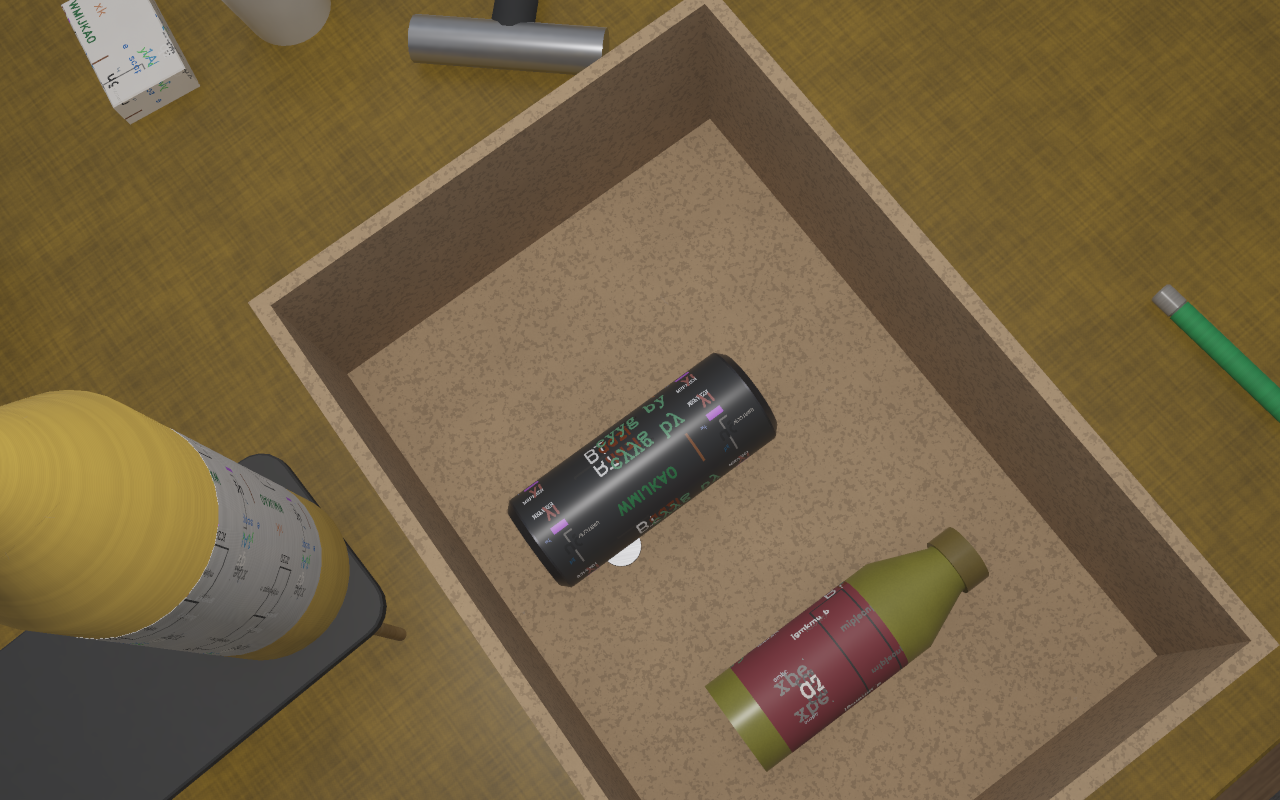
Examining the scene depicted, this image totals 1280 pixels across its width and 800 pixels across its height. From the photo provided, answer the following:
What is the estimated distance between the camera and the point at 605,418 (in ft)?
2.198

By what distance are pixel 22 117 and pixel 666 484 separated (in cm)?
44.8

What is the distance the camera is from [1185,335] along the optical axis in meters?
0.661

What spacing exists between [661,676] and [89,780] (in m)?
0.266

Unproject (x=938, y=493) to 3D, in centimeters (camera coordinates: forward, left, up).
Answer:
(64.7, -15.2, -4.8)

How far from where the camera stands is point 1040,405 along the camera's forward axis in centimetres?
54.5

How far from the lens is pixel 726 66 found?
62.5 centimetres

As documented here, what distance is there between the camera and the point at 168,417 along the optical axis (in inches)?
27.21

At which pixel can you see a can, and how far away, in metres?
(643, 469), 0.608 metres

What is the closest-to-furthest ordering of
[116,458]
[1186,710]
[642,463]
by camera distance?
[116,458] → [1186,710] → [642,463]

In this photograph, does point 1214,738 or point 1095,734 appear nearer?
point 1095,734

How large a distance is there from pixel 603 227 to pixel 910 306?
0.589ft

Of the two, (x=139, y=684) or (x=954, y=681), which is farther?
(x=954, y=681)

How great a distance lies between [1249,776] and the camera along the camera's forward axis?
1.187m

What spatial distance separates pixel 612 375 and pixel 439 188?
0.148 meters

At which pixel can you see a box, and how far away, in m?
[131,54], 0.723 m

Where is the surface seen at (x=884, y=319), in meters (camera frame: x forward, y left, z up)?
(0.661, -0.127, 0.042)

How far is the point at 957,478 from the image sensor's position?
25.53 inches

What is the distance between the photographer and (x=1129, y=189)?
26.89 inches
